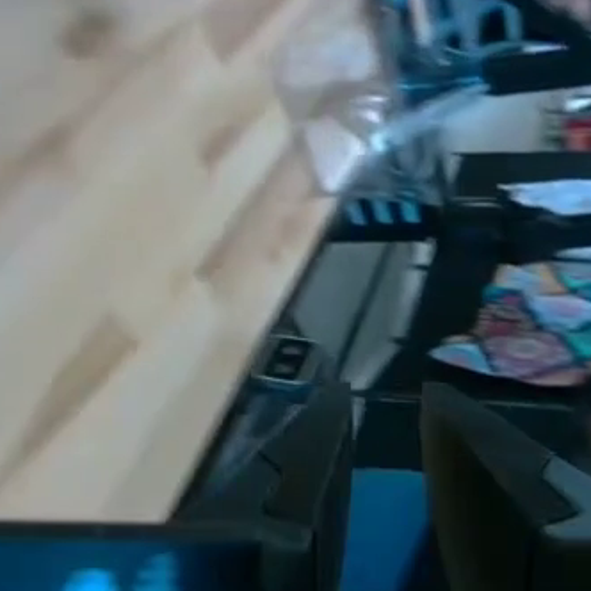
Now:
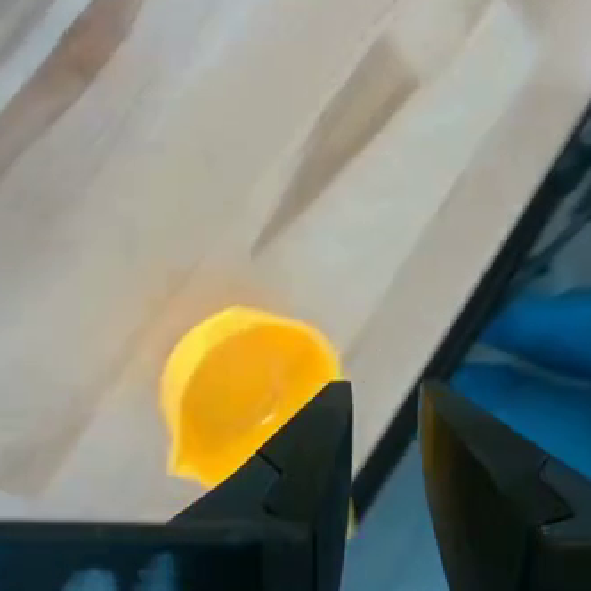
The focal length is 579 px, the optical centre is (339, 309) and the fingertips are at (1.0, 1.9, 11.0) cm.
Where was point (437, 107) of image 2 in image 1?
[146, 360]
